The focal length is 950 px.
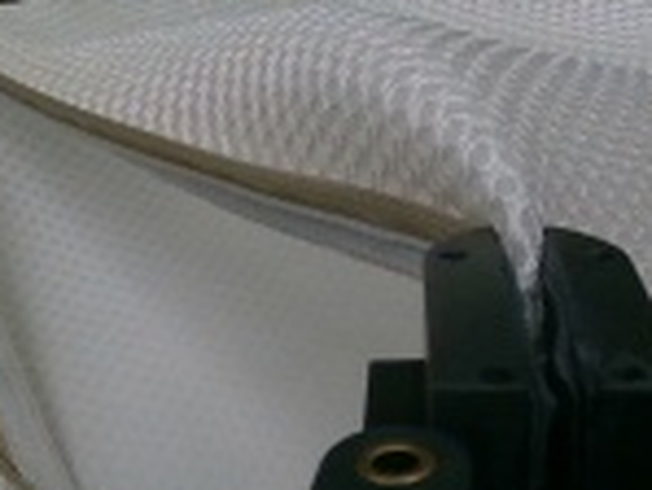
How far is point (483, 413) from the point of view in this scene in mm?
77

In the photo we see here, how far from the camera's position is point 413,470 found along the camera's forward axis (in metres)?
0.072

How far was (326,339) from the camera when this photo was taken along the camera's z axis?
22.6 cm

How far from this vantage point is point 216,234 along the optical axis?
24.0 centimetres

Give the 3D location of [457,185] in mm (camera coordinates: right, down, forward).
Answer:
(20, -9, 141)

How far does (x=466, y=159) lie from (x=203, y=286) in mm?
106

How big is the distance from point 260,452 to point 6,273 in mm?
75

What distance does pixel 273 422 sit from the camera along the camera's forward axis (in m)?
0.214

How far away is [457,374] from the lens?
0.259 feet

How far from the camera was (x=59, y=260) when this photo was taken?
236 mm

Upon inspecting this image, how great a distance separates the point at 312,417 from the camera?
21.6cm

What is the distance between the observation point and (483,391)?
0.252 feet

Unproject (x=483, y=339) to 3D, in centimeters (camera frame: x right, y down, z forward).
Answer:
(1.4, 0.8, 8.4)

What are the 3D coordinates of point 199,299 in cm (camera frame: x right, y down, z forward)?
(-2.9, 1.3, 22.9)
